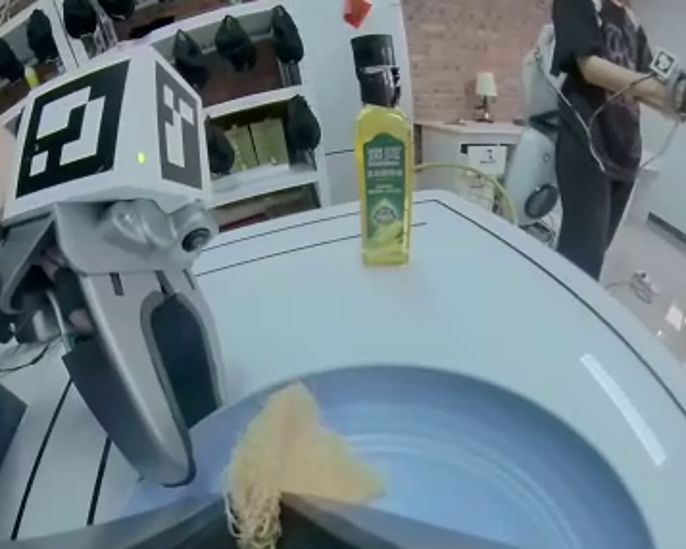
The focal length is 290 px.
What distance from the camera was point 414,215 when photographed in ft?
1.43

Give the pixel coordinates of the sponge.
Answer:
(298, 453)

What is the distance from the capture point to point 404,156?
0.26 metres

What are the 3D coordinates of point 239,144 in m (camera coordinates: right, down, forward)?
(-0.547, -0.764, 1.586)

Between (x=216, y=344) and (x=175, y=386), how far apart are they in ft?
0.12

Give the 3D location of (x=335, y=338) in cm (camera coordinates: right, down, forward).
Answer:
(-0.5, 5.1, 23.1)

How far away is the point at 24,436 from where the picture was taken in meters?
0.13

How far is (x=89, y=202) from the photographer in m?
0.09

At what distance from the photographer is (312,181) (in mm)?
1579

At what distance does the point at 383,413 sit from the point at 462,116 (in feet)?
9.08

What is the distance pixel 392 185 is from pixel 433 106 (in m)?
2.43

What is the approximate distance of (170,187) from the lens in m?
0.11

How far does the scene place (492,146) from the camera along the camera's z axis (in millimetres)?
1853

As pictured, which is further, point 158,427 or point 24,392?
point 24,392

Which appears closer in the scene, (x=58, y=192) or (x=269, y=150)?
(x=58, y=192)

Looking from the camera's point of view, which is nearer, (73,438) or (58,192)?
(58,192)

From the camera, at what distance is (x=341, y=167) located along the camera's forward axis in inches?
65.31

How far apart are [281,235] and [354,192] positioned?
55.95 inches
